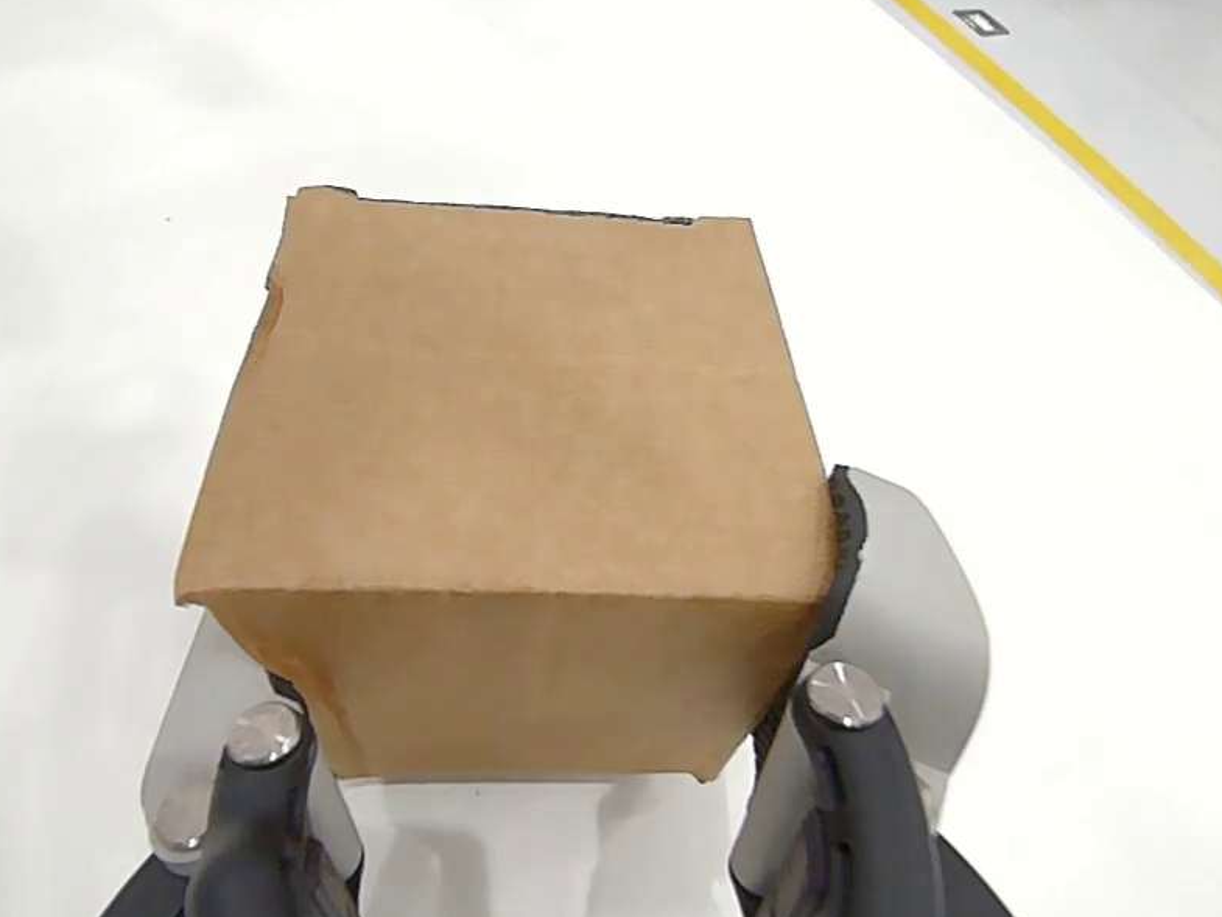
> How wide is the cardboard carton from the gripper's point of view?
A) 0.080 meters B) 0.040 meters
A
> Find the distance between the cardboard carton and the camera.
A) 0.214 meters B) 0.100 meters
B
